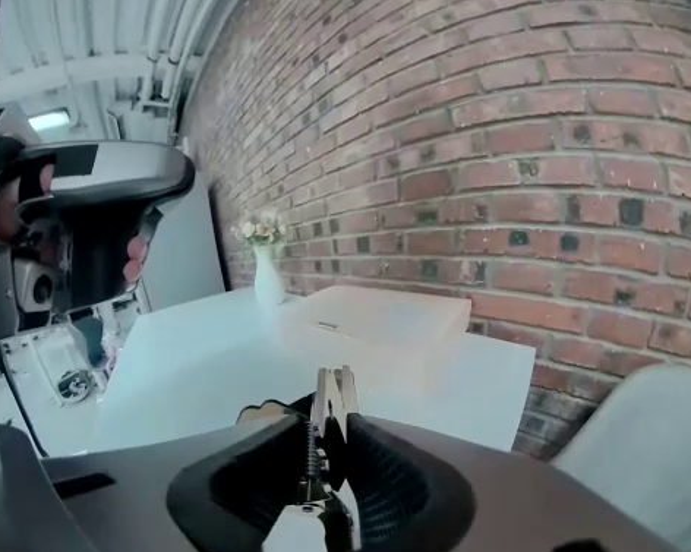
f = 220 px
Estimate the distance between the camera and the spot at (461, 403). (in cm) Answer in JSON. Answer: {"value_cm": 24}
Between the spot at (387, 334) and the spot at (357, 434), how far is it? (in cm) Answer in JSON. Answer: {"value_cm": 22}
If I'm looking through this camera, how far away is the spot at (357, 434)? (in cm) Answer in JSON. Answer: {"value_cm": 9}
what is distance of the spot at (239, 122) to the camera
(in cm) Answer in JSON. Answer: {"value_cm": 98}
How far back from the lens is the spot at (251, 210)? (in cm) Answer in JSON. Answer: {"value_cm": 104}
